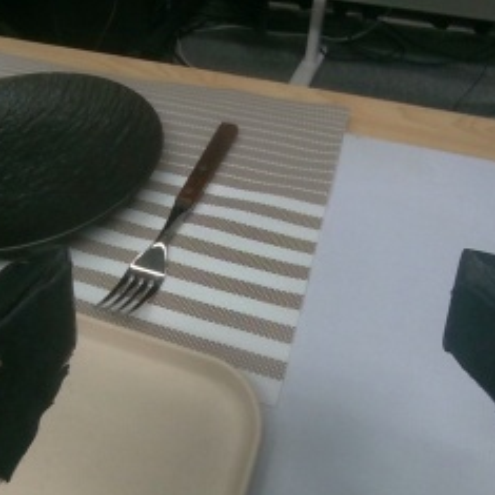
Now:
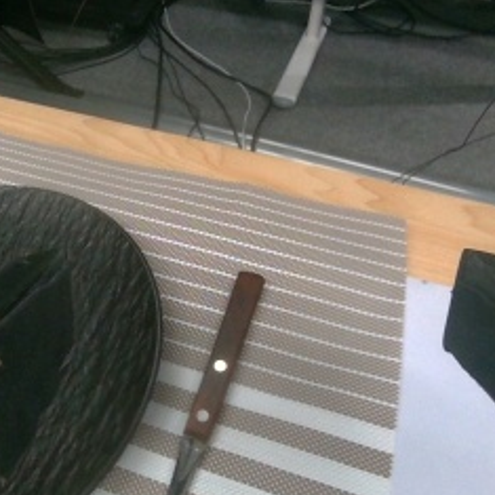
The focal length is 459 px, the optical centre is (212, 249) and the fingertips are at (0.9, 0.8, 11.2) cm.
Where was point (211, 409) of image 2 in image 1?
[193, 191]
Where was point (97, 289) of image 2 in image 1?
[119, 127]
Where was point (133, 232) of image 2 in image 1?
[145, 98]
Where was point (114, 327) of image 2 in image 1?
[129, 146]
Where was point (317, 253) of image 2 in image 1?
[278, 120]
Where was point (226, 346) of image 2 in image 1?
[207, 163]
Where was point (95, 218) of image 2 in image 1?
[118, 87]
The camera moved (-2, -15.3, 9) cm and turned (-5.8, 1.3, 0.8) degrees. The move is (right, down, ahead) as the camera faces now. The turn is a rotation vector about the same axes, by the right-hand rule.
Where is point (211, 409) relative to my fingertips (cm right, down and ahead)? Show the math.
Same point in image 1: (193, 191)
Lens distortion: small
Without the rotation = (193, 191) rotated by (5.8, -1.3, -0.8) degrees = (181, 143)
Shift in y = 143 - 409 = -266 px
Pixels from centre = 143 - 249 = -106 px
Depth = (focal length * move down - pixels from centre * move ahead) / shift = (459 * (-15.3) - (-106) * 9) / (-266) = (-7022.7 - (-954)) / (-266) = -6068.7 / (-266) = 22.8 cm
Right of the camera = (x - centre x) * depth / focal length = (211 - 212) * 22.8 / 459 = 0.0 cm
Down from the camera = (y - centre y) * depth / focal length = (409 - 249) * 22.8 / 459 = 7.9 cm
From the fingertips = (right, down, depth) - fingertips = (0.0, 7.9, 22.8) - (0.9, 0.8, 11.2) = (-0.9, 7.1, 11.6) cm
Is that point where the fingertips would close? no
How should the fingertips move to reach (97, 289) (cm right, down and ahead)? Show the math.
Same point in image 1: (119, 127)
Lens distortion: small
Without the rotation = (119, 127) rotated by (5.8, -1.3, -0.8) degrees = (103, 76)
Shift in y = 76 - 289 = -213 px
Pixels from centre = 76 - 249 = -173 px
Depth = (focal length * move down - pixels from centre * move ahead) / shift = (459 * (-15.3) - (-173) * 9) / (-213) = (-7022.7 - (-1557)) / (-213) = -5465.7 / (-213) = 25.7 cm
Right of the camera = (x - centre x) * depth / focal length = (97 - 212) * 25.7 / 459 = -6.4 cm
Down from the camera = (y - centre y) * depth / focal length = (289 - 249) * 25.7 / 459 = 2.2 cm
From the fingertips = (right, down, depth) - fingertips = (-6.4, 2.2, 25.7) - (0.9, 0.8, 11.2) = (-7.3, 1.4, 14.5) cm
Is that point where the fingertips would close? no
